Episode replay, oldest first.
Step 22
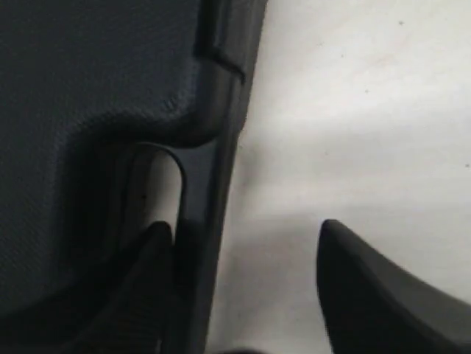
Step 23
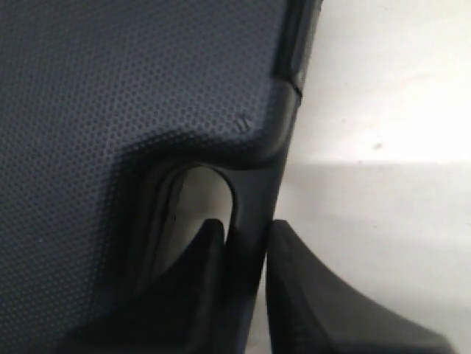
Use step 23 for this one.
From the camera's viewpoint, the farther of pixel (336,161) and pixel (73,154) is pixel (336,161).
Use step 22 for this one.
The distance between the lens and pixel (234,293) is 6.4 inches.
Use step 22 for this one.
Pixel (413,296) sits 2.8 inches from the camera.
